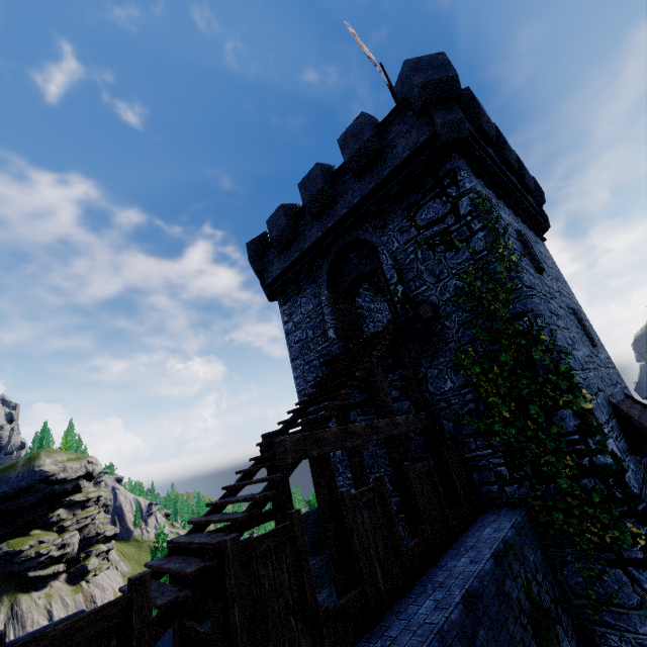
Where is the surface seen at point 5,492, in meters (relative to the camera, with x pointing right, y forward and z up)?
(-58.42, 59.44, -31.11)

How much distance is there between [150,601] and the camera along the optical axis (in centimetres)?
285

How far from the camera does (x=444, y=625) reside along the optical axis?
13.4ft

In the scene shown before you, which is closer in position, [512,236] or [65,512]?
[512,236]

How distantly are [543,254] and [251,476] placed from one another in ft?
47.3

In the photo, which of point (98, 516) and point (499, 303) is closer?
point (499, 303)

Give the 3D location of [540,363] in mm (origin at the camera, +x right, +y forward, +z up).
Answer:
(5247, 7828, -966)

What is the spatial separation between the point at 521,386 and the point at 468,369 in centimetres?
139

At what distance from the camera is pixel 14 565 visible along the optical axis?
179 ft

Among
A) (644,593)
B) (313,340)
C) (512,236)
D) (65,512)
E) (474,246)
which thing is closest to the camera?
(644,593)

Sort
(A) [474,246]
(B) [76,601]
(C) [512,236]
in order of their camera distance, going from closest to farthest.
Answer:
(A) [474,246], (C) [512,236], (B) [76,601]

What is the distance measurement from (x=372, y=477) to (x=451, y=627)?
7099 mm

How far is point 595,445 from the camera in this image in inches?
276

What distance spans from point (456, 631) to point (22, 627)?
8189cm

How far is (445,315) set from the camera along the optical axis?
9672 mm

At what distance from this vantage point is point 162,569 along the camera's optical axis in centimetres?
439

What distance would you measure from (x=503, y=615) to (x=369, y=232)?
10.6 m

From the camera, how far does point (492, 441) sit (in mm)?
8445

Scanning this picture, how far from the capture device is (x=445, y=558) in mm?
6008

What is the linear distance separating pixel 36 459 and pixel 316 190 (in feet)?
275

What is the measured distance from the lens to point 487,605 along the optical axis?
490cm

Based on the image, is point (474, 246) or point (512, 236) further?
point (512, 236)

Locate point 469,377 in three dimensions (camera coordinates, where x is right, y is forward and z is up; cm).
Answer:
(407, 901, -151)
